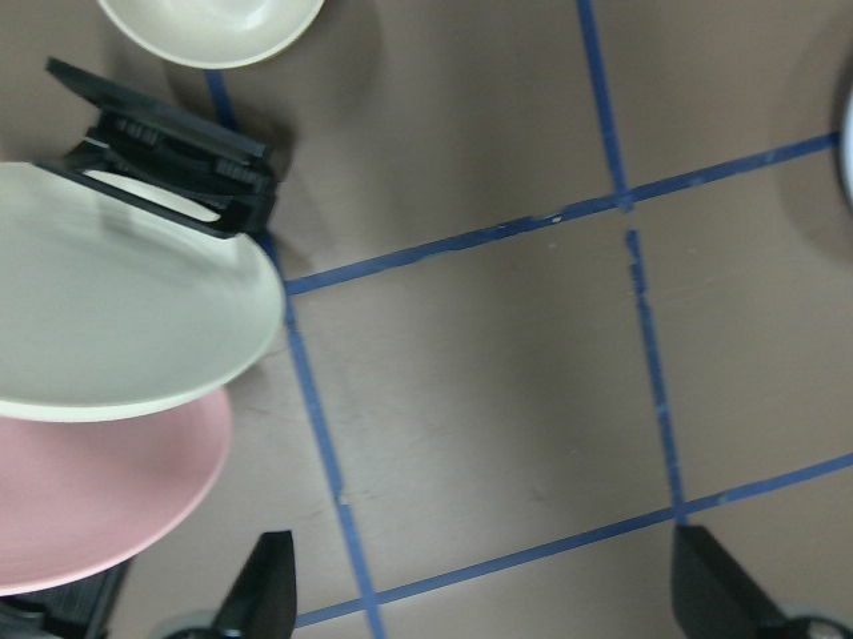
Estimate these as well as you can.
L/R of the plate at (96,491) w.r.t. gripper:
left
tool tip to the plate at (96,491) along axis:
15.3 centimeters
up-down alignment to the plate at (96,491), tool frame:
down by 4.8 centimeters
